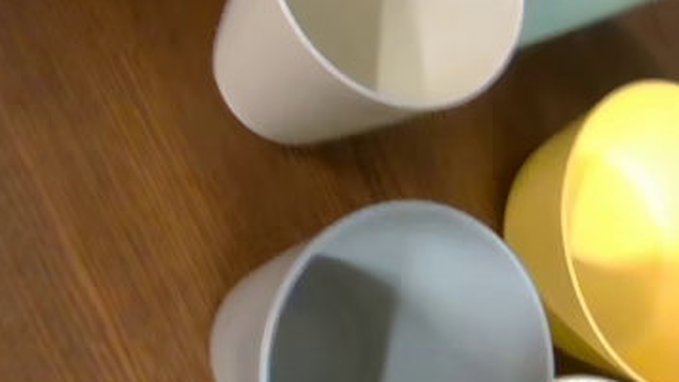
Let me know the depth of the surface at <360, 179>. Measure in meters.
The surface at <360, 179> sits 0.239 meters from the camera.

If you stretched a string from the surface at <69, 229> straight to the pale grey cup near <404, 363>, how long would it be, in meters?
The distance separating the surface at <69, 229> and the pale grey cup near <404, 363> is roughly 0.115 meters.

Depth reading at the pale grey cup near <404, 363>, in meters?
The depth of the pale grey cup near <404, 363> is 0.197 meters.

the depth at the surface at <31, 18>, in meters?
The camera's distance to the surface at <31, 18> comes out to 0.196 meters.

